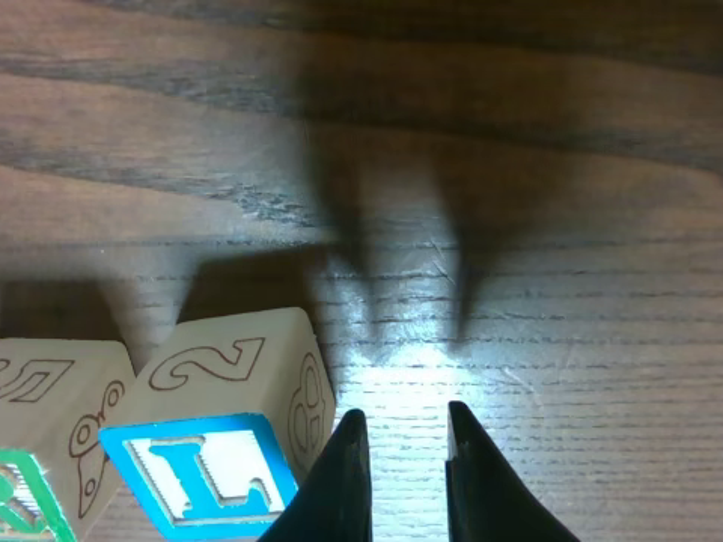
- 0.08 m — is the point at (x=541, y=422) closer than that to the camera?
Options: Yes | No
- No
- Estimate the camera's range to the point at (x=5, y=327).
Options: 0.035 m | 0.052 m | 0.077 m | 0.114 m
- 0.114 m
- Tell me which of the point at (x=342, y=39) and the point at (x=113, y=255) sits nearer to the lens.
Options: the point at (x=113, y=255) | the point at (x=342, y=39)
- the point at (x=342, y=39)
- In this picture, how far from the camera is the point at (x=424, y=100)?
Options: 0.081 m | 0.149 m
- 0.081 m
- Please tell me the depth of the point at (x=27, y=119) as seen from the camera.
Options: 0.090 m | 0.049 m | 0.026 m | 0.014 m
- 0.090 m
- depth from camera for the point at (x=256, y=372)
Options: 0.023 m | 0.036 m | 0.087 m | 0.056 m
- 0.087 m
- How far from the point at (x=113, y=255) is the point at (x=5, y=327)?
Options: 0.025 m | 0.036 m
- 0.036 m
